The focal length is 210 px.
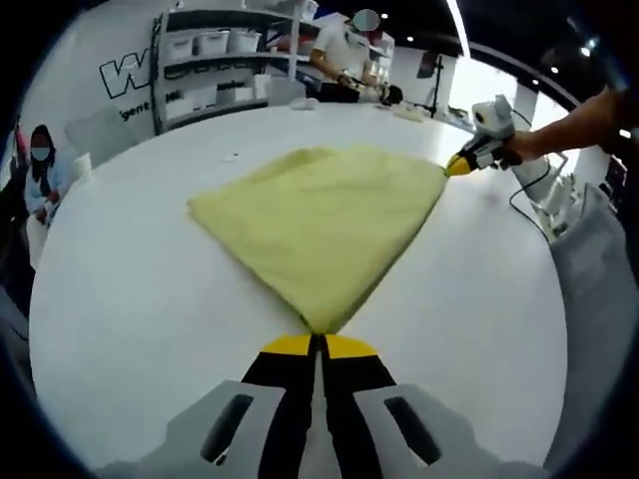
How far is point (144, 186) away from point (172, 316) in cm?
28.7

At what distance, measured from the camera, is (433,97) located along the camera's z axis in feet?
5.31

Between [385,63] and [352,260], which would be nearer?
[352,260]

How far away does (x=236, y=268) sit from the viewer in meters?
0.16

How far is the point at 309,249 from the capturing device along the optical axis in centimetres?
16.5

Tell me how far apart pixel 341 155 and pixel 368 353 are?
330mm

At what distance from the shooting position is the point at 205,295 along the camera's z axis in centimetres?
13.6

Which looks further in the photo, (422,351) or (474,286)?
(474,286)

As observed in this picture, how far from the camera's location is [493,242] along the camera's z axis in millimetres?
210

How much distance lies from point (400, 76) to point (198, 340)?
19.438 ft

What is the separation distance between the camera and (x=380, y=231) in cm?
19.1

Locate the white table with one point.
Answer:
(130,299)

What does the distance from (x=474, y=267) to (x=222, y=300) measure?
9.12 inches

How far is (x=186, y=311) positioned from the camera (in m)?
0.12

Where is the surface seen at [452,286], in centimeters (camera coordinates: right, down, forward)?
(11.3, 4.2, 15.8)

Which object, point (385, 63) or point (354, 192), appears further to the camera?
point (385, 63)

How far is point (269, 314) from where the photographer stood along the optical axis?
132 mm

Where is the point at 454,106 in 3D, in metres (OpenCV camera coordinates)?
(3.307, -3.354, 3.793)
